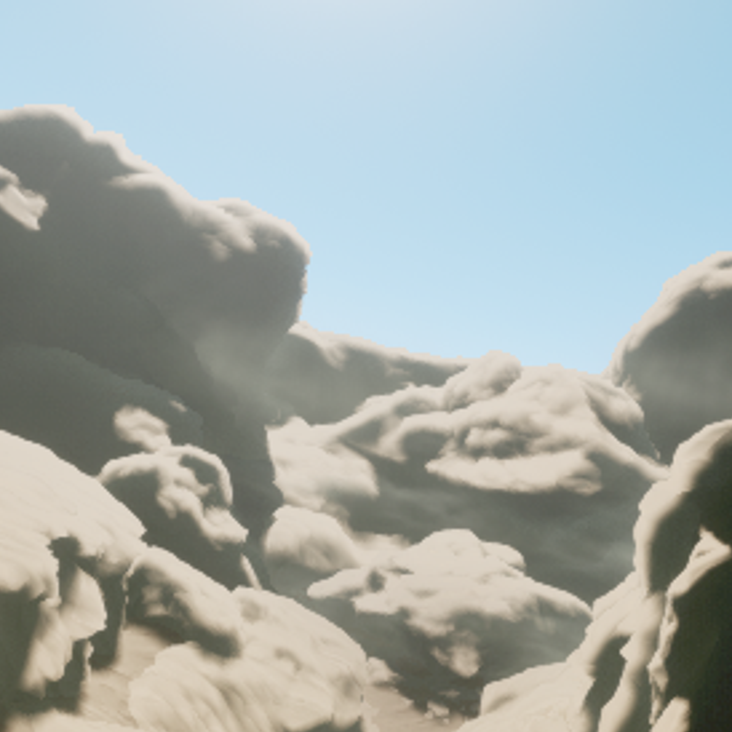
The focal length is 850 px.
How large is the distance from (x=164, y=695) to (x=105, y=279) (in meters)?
43.5

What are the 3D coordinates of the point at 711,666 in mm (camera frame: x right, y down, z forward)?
(6966, 5838, 18710)

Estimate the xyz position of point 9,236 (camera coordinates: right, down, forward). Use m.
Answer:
(-25.88, -9.69, 60.86)

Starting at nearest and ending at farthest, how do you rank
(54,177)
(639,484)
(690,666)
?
(690,666), (54,177), (639,484)

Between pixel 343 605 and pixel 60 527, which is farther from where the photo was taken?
pixel 343 605

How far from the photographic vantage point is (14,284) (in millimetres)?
61554

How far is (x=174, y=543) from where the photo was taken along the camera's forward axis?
1839 inches

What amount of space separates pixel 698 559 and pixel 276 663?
931 inches

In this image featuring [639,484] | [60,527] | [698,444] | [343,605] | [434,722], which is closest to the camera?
[698,444]

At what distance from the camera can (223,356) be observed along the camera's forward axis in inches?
2936

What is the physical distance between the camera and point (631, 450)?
79.0 m

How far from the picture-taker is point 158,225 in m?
75.7

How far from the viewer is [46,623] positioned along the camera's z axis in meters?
29.0

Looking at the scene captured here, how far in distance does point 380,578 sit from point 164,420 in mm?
18035

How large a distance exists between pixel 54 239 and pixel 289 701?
4135 cm

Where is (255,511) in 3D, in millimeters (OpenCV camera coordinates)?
(-7917, 9611, 62920)

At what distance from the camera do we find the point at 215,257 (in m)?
74.8

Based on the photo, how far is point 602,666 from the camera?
29060mm

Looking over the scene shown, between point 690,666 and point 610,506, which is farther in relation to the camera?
point 610,506

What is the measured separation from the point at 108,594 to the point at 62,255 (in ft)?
122

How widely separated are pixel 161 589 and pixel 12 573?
1234 centimetres

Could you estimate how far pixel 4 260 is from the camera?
61.2 m

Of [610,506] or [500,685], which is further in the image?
[610,506]
